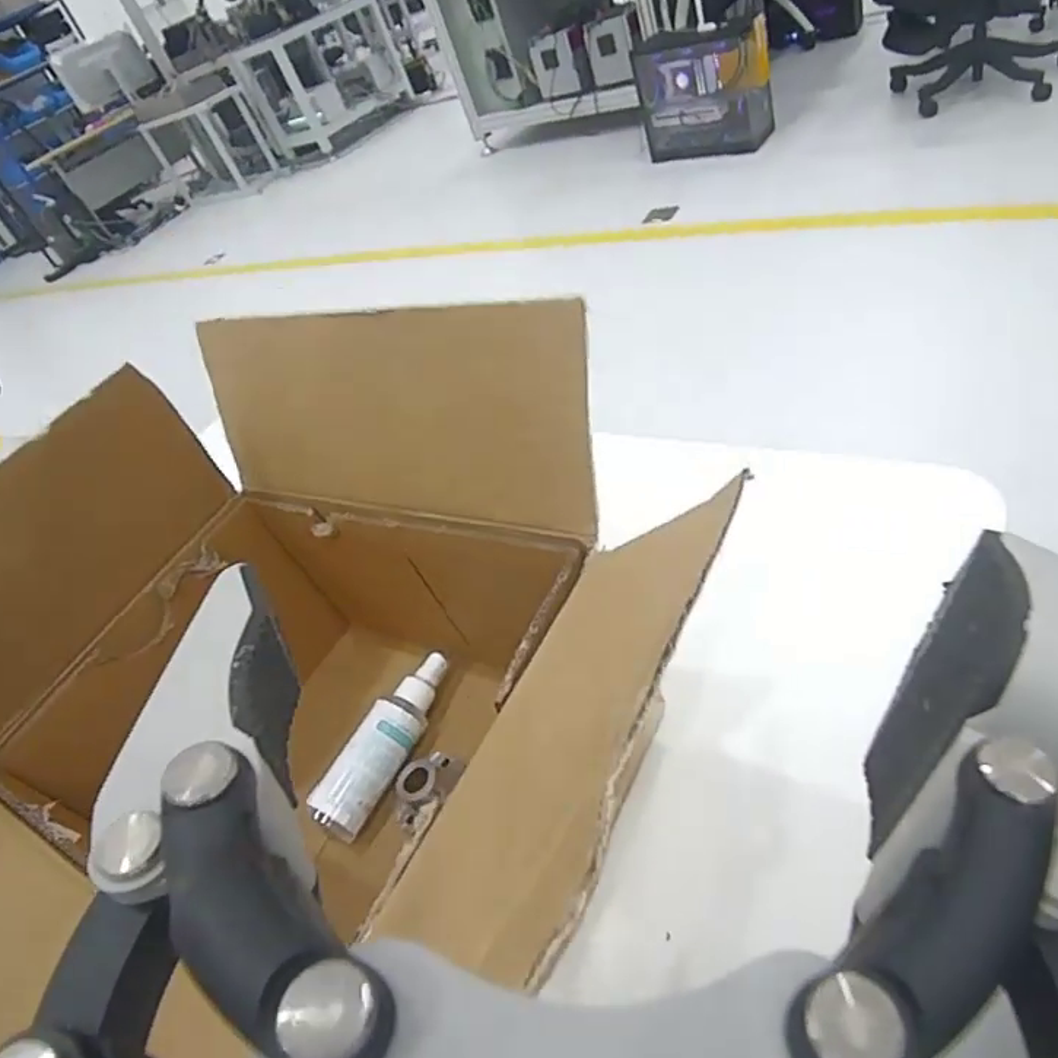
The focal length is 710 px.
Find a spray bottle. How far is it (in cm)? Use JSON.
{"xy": [390, 731], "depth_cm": 47.9}
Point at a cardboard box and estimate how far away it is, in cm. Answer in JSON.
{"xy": [416, 464], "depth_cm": 40.9}
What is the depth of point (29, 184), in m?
4.536
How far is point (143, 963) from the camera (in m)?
0.076
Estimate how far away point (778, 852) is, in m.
0.387
